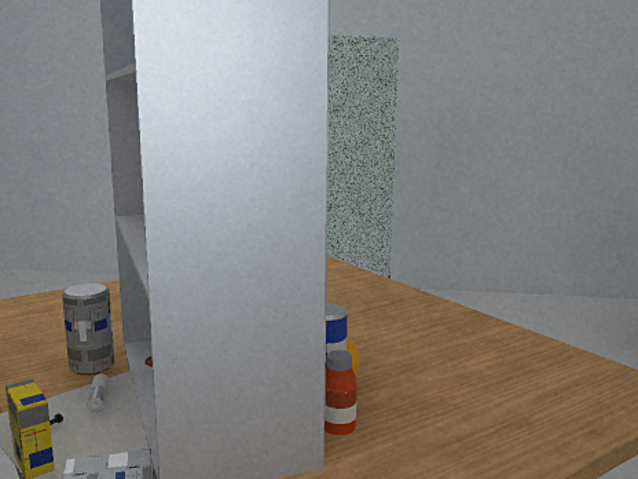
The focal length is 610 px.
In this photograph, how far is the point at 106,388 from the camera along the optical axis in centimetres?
80.5

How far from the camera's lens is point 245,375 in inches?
23.87

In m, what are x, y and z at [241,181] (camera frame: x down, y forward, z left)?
(-0.054, 0.560, 0.072)

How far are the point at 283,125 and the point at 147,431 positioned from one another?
40.7 centimetres

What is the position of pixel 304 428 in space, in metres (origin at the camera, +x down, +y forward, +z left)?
(0.202, 0.647, 0.016)

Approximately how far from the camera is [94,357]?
86.5cm

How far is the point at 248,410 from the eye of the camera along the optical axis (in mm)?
616

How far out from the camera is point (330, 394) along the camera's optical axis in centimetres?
72.4

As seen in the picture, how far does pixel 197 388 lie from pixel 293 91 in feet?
0.99

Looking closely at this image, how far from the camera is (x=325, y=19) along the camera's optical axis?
21.95 inches

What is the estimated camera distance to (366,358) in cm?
94.7

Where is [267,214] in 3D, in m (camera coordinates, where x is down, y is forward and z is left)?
(-0.024, 0.577, 0.049)

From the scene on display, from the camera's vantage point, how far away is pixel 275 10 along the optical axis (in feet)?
1.76

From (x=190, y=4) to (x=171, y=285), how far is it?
9.78 inches

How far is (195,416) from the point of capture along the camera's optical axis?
1.953 feet
